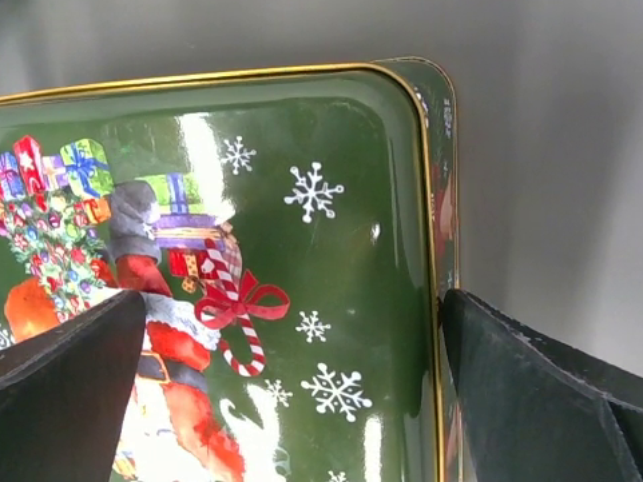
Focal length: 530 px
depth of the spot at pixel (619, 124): 0.144 m.
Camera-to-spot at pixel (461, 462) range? 0.193 m.
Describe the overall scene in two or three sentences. A shiny green container with gold edging lies on a plain grey surface. Its lid is decorated with a Santa figure, wrapped presents, a candy cane and white snowflakes. Two dark gripper fingers reach in from the left and right sides of the view.
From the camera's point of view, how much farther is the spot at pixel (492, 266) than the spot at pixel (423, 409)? 0.041 m.
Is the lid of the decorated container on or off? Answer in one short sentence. The lid is on.
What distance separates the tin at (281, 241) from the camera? 0.123 m.
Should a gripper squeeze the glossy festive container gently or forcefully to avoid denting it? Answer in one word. Gently
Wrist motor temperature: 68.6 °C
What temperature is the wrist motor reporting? 68.6 °C
